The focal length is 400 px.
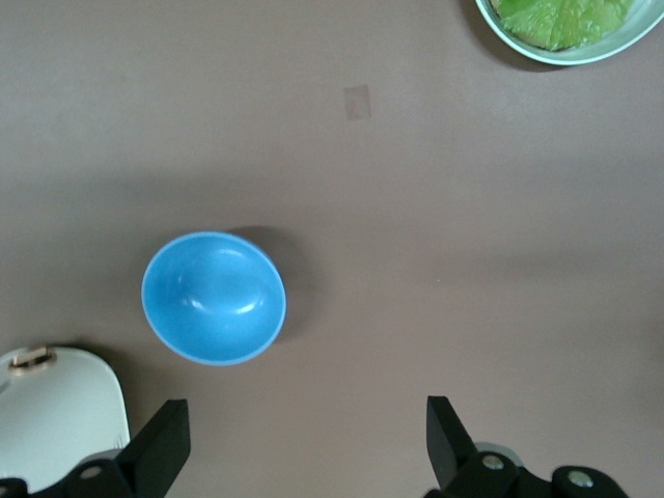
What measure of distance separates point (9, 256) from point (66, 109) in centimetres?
16.8

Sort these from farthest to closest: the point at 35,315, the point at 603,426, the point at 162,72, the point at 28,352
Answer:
the point at 603,426
the point at 35,315
the point at 28,352
the point at 162,72

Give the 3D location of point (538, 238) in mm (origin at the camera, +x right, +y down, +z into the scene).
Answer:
(214, -16, 421)

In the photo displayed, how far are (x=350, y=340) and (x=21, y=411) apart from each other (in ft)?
1.01

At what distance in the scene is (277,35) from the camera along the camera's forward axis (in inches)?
14.22

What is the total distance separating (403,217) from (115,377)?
1.179 feet

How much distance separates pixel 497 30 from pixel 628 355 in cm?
39.0

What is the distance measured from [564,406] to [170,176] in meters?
0.52

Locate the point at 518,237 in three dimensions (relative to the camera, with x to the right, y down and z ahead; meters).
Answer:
(0.192, -0.017, 0.420)

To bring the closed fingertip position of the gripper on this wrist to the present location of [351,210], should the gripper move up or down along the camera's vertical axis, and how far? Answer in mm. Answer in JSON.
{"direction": "up", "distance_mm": 106}

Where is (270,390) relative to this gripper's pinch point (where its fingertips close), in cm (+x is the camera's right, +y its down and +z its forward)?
(-6.6, 9.8, 30.4)

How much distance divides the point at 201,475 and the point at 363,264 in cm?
34.2

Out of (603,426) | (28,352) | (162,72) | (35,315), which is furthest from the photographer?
(603,426)

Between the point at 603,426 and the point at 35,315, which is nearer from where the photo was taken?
the point at 35,315

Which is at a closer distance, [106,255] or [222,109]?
[222,109]

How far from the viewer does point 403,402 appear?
0.48 m

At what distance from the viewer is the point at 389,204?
1.338 feet

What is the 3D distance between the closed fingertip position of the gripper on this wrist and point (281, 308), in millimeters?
223

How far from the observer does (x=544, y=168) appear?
0.40m

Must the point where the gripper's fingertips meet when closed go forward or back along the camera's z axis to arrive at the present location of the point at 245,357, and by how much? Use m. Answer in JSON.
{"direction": "forward", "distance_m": 0.229}

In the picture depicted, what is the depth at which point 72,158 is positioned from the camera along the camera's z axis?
388 mm

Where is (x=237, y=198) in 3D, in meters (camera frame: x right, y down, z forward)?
(-0.099, -0.055, 0.403)

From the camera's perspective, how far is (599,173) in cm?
40.3

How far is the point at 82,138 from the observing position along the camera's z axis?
38.3 centimetres

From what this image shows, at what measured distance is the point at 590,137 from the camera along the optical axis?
39.2 centimetres

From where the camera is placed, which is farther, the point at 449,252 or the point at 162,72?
the point at 449,252

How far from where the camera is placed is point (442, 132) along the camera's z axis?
1.274ft
